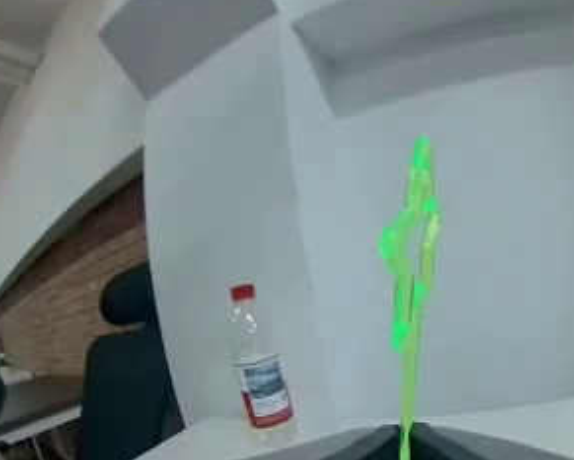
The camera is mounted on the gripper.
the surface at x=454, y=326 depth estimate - 46.3 centimetres
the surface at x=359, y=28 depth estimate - 56.2 centimetres
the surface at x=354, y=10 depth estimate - 51.8 centimetres
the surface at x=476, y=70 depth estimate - 48.3 centimetres
